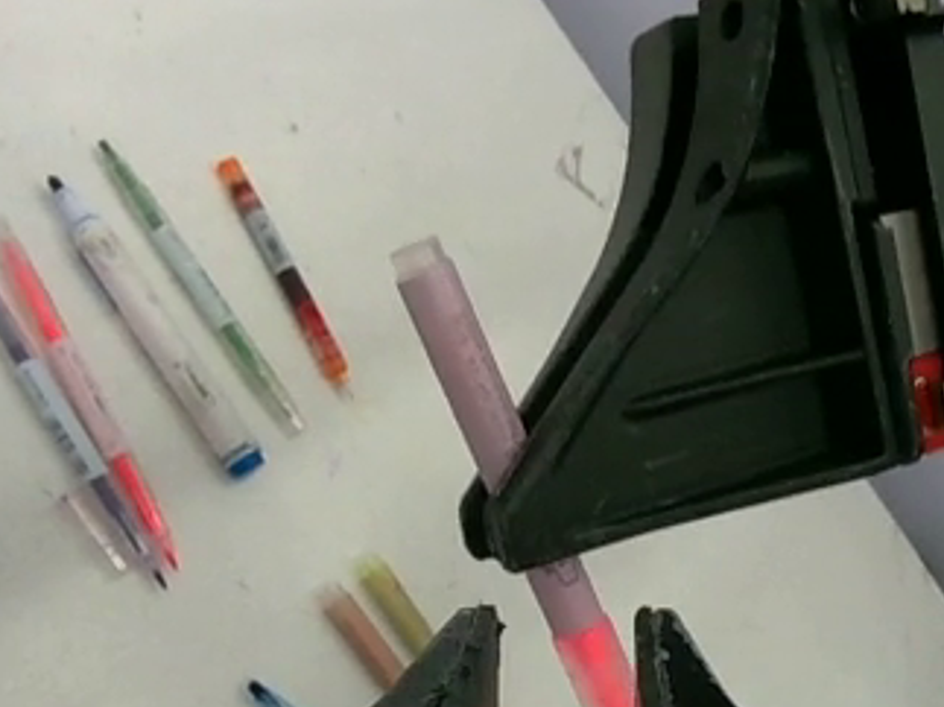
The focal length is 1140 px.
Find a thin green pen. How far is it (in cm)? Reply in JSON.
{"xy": [150, 217], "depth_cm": 46.6}
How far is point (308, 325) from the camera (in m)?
0.502
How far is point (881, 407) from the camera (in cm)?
22.1
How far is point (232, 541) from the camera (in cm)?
43.2
